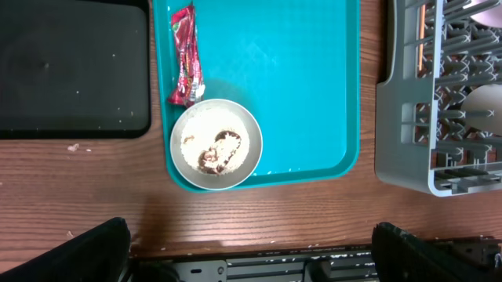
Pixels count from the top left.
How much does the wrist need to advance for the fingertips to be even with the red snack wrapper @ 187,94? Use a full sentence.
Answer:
The forward distance from the fingertips along the gripper's pointing direction to the red snack wrapper @ 187,94 is 9.8 in.
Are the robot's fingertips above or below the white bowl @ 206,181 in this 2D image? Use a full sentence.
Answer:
The robot's fingertips appear below the white bowl @ 206,181 in the 2D image.
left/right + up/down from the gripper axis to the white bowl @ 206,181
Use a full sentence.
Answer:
To center the white bowl @ 206,181 on the tool axis, the gripper moves 2.4 in left and 5.0 in down.
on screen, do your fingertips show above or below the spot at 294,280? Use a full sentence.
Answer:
In the image, the fingertips are above the spot at 294,280.
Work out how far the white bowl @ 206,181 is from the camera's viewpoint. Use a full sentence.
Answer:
The z-distance from the camera to the white bowl @ 206,181 is 13.6 in.
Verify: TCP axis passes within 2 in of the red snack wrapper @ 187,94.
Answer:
no
